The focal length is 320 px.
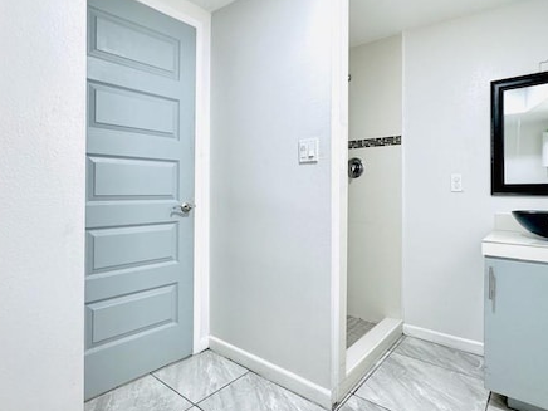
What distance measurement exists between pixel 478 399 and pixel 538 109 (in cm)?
161

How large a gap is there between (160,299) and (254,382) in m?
0.70

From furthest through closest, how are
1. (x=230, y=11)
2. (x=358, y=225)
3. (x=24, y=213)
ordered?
(x=358, y=225) > (x=230, y=11) > (x=24, y=213)

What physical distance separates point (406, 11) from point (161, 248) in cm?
214

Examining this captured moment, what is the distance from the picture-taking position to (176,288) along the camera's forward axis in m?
2.03

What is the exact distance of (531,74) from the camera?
179cm

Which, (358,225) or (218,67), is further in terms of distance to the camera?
(358,225)

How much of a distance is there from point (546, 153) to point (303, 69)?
1.47 m

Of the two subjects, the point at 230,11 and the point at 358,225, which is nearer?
the point at 230,11

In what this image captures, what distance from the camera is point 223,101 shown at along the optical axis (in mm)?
2027

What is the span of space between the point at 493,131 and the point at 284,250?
149 cm

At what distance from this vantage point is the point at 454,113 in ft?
6.79

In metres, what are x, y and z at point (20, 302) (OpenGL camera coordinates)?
(-0.63, -0.24, -0.86)

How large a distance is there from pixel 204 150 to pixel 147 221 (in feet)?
1.90

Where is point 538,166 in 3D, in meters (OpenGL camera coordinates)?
(1.54, 0.23, -1.79)

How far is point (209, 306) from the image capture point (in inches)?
86.9

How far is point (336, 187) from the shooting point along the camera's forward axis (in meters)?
1.56

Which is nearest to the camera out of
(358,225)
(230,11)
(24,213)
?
(24,213)

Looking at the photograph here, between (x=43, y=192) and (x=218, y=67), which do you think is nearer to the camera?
(x=43, y=192)

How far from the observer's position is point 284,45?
5.53 feet

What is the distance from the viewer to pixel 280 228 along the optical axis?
1.78 meters

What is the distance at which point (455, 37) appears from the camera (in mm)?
2038

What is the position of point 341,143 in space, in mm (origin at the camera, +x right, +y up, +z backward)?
(339, 310, -1568)
